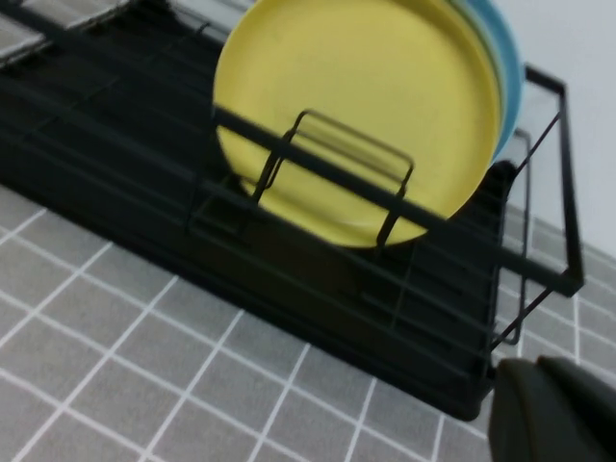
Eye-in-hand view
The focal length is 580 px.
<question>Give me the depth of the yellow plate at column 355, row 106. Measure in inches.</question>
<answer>About 15.5 inches</answer>
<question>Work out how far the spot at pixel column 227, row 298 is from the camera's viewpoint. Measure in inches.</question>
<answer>About 14.8 inches</answer>
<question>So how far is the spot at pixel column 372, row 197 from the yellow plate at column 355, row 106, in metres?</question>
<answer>About 0.113 metres</answer>
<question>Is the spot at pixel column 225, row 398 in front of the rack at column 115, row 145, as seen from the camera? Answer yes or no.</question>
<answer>Yes</answer>
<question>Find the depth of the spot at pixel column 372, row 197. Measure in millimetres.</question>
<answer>About 304 millimetres</answer>
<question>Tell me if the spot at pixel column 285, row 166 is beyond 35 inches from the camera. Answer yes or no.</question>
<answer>No</answer>
